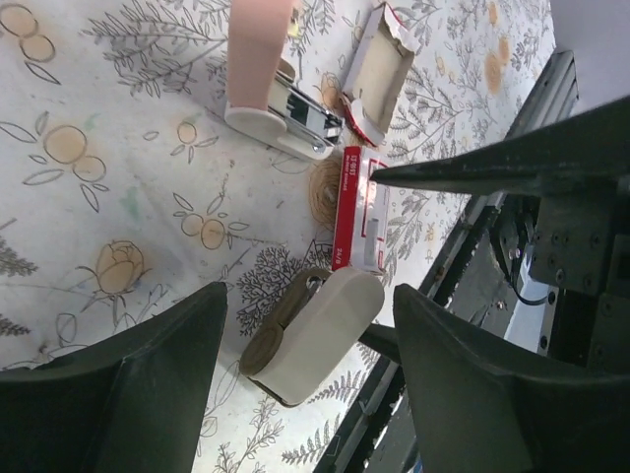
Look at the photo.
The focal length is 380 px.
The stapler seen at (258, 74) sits 12 cm from the camera.
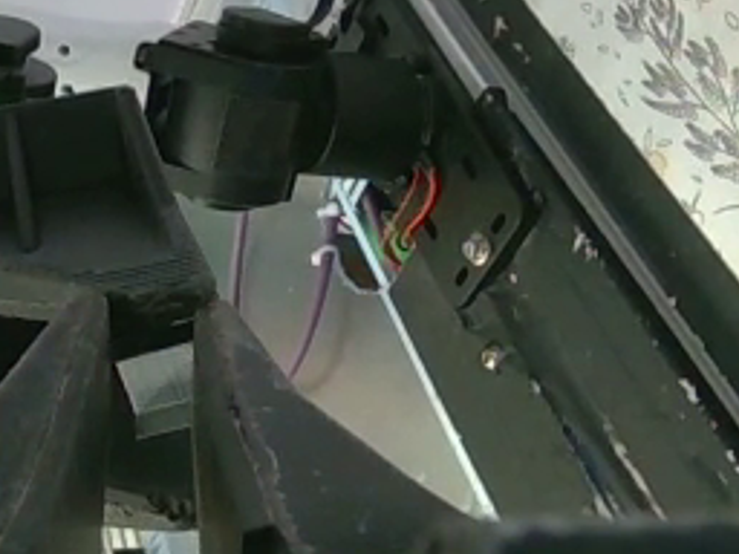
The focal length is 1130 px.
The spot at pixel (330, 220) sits 66 cm from the camera.
